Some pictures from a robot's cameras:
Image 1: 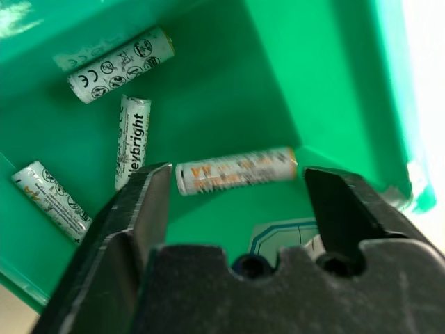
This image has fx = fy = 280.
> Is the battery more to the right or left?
Left.
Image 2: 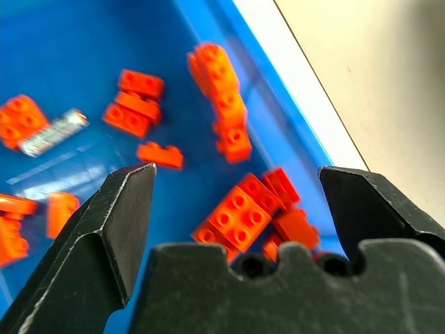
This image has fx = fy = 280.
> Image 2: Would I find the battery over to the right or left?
Left.
